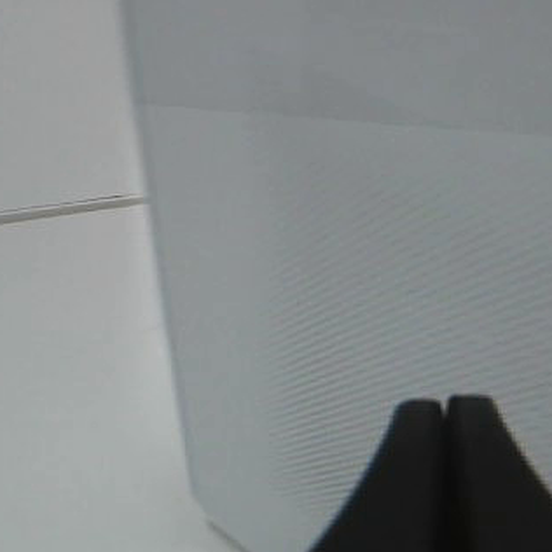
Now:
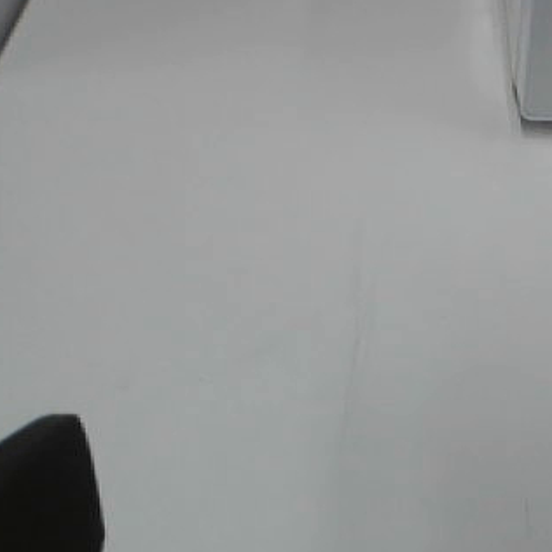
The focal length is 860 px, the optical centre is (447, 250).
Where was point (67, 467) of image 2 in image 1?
on the gripper
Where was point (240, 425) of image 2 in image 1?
out of view
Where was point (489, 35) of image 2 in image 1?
[152, 380]
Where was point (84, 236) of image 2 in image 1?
out of view
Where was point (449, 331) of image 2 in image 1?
out of view
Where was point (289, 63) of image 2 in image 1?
out of view
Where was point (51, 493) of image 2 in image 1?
on the gripper
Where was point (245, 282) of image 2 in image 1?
out of view
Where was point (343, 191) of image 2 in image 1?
out of view
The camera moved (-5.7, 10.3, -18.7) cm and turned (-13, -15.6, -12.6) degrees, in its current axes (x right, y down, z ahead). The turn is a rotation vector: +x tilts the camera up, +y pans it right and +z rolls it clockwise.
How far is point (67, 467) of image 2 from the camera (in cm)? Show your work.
Match in image 1: it moves with the camera, so can't triangulate
Depth ≈ 11.3 cm
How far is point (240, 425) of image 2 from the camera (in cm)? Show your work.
Match in image 1: out of view, so can't triangulate
Depth ≈ 41.7 cm
